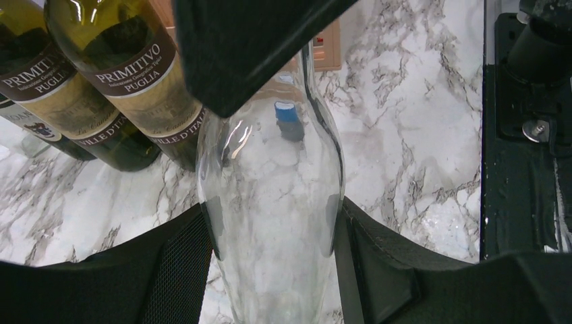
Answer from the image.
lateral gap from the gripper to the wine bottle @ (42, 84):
7.6 inches left.
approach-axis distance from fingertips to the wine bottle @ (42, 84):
4.9 inches.
